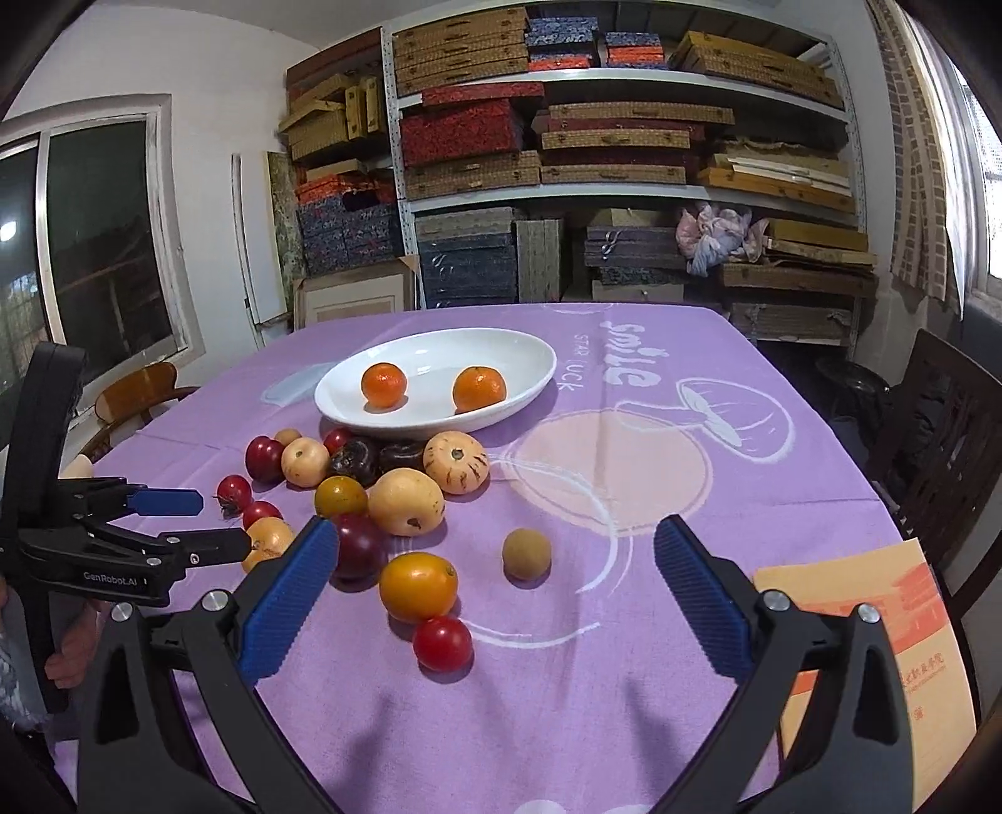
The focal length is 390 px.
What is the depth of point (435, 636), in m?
0.150
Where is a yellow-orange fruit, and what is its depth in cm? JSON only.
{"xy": [418, 586], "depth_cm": 16.7}
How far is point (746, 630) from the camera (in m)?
0.057
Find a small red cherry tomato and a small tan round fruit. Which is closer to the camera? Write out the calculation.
Small red cherry tomato: pixel (442, 643), depth ≈ 14.8 cm
Small tan round fruit: pixel (526, 553), depth ≈ 19.6 cm
Depths: 14.8 < 19.6
Closer to the camera: small red cherry tomato
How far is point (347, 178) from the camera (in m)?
1.541
